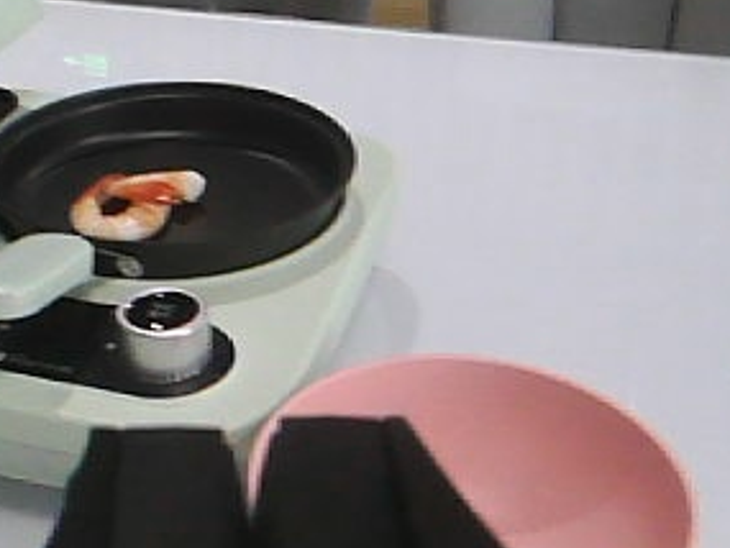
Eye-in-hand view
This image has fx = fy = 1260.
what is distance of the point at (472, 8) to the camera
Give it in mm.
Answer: ~1276 mm
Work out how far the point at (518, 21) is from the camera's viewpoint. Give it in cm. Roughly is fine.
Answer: ~130 cm
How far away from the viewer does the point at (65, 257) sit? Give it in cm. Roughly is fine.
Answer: ~43 cm
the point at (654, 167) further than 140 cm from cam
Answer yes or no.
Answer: no
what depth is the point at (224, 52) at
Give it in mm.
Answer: ~874 mm
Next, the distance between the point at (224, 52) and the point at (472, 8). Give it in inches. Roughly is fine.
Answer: ~18 in
